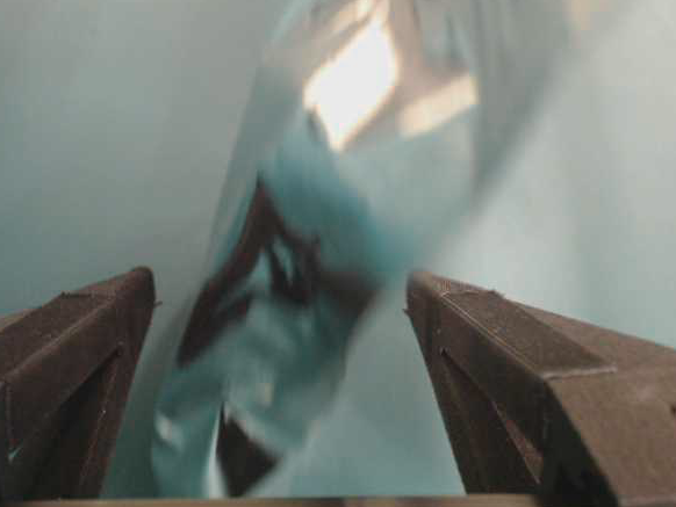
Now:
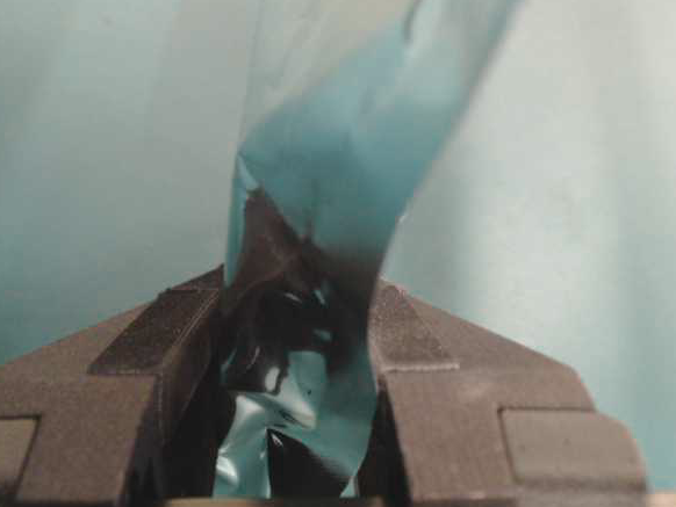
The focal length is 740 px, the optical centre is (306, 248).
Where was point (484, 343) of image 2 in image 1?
moved
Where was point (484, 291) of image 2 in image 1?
hidden
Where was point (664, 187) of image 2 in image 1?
[646, 212]
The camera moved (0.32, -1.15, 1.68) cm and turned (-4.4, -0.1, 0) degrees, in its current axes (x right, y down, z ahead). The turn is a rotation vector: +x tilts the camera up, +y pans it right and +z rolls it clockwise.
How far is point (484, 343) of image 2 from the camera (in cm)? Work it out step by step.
Same point in image 1: it moved, so can't triangulate
Estimated depth ≈ 10.2 cm
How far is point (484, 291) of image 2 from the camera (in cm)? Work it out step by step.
Same point in image 1: hidden, so can't triangulate
Estimated depth ≈ 19.2 cm
